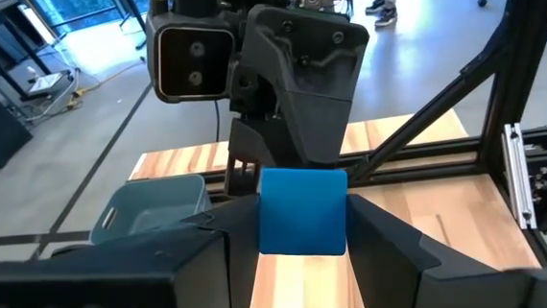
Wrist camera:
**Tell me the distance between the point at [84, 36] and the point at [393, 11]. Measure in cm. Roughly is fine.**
433 centimeters

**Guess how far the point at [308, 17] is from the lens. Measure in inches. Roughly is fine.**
6 inches

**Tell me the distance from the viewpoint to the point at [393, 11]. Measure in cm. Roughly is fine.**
292 centimeters

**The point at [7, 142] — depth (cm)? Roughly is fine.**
279 centimeters

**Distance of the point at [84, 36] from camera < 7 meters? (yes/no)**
yes

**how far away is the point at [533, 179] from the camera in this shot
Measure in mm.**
524 millimeters

